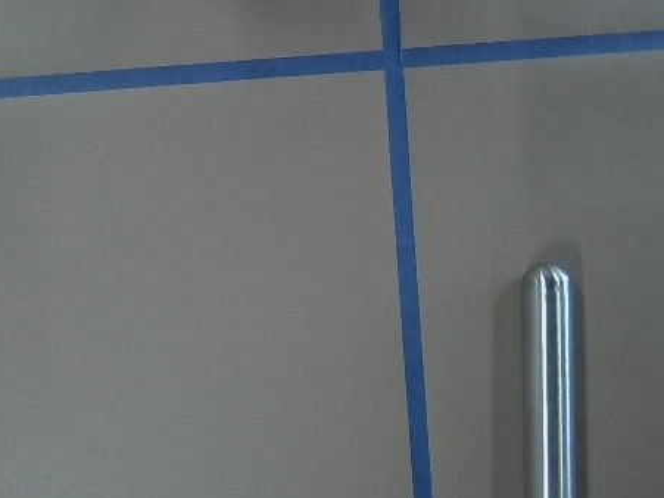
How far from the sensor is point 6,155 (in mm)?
352

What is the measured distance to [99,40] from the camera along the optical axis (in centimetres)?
35.2

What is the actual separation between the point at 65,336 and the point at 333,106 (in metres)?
0.183

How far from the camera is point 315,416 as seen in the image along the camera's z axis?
35.7 centimetres

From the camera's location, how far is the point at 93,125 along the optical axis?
35.3 centimetres

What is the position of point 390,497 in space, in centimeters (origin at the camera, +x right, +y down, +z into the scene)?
(3.1, 13.2, 35.9)

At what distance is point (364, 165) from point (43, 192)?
166mm

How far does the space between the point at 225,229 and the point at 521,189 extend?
15.4 centimetres

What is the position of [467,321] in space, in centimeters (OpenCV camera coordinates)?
(7.1, 3.8, 35.8)

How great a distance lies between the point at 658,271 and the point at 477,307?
96 mm

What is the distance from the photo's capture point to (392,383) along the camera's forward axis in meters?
0.358

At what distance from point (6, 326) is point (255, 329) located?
0.426ft

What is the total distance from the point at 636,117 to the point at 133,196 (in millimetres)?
263

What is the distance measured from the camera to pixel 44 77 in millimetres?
352

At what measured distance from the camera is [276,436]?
0.357m

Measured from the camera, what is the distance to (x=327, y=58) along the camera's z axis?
354 mm

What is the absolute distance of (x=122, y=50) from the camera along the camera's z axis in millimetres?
352

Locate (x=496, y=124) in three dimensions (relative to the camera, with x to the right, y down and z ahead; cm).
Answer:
(8.5, -6.4, 35.6)
